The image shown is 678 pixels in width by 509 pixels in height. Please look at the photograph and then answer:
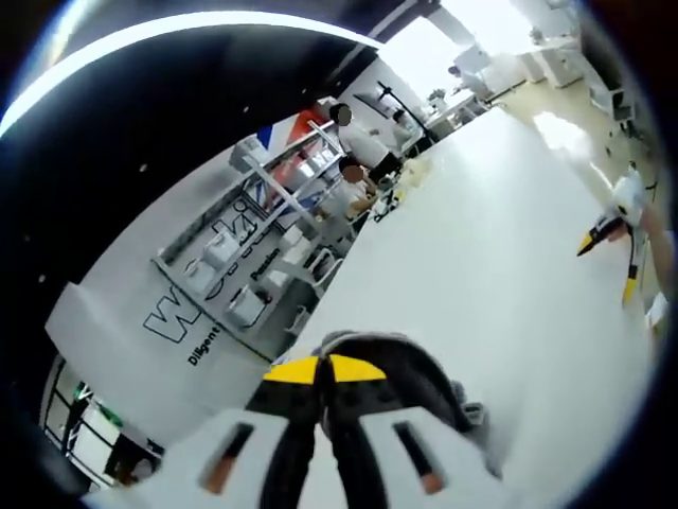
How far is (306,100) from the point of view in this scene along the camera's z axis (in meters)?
3.72

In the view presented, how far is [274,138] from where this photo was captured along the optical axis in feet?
12.06

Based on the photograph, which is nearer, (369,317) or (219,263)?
(369,317)

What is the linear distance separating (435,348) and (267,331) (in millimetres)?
2312

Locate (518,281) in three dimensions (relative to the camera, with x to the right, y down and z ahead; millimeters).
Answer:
(429, 67, 374)

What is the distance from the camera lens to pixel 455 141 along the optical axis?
1403mm

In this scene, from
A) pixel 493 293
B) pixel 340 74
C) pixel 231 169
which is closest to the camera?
pixel 493 293

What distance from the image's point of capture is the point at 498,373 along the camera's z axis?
0.915 ft

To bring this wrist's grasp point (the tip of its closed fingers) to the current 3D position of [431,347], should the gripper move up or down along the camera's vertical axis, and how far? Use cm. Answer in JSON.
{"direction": "down", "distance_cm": 17.7}

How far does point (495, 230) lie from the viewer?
1.781ft

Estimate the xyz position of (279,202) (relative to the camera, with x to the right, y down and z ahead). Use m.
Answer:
(-0.790, -0.746, 3.173)

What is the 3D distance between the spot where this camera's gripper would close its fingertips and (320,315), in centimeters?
97.1

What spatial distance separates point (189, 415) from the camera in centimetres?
155.6

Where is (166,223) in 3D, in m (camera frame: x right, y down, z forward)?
(-2.081, -0.368, 2.210)

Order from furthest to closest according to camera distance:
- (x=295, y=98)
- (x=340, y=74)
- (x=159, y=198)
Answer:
(x=340, y=74), (x=295, y=98), (x=159, y=198)

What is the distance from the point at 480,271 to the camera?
1.637 ft

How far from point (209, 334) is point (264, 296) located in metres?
0.87

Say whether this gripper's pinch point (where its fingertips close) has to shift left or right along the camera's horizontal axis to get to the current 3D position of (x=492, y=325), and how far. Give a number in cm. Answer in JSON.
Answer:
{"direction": "right", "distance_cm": 34.5}

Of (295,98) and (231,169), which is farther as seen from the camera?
(295,98)

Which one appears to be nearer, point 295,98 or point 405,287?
point 405,287

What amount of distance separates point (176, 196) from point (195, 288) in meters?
1.48

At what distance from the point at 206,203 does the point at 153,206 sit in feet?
2.55

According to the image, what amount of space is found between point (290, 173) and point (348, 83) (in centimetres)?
322.9

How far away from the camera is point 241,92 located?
2225 millimetres

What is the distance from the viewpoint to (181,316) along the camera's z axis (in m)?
2.02

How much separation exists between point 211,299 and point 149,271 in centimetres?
85.4

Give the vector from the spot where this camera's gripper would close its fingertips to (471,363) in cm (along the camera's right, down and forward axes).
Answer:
(28.6, 17.4, 22.0)
